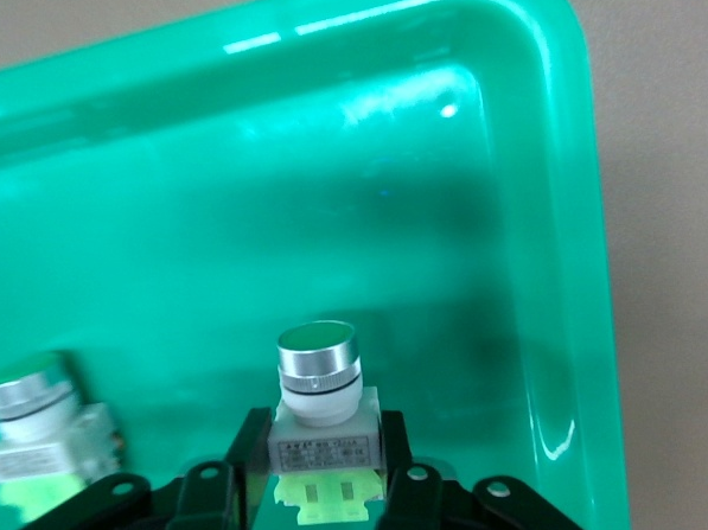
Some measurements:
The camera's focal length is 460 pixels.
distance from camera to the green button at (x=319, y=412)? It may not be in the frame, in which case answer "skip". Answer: ~14.9 centimeters.
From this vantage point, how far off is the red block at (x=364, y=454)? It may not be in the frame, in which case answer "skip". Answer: skip
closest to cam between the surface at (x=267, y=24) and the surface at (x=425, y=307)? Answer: The surface at (x=267, y=24).
